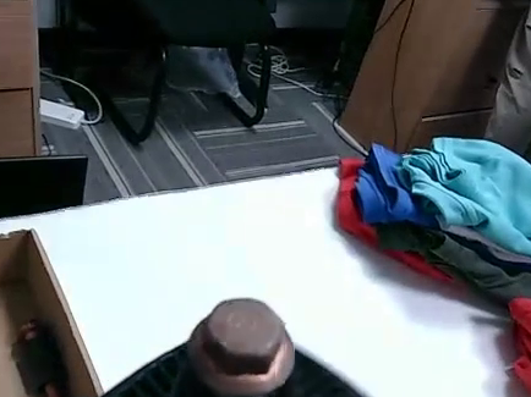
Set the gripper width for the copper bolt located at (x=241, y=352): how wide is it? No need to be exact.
20 millimeters

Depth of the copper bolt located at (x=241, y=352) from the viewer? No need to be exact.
107 millimeters

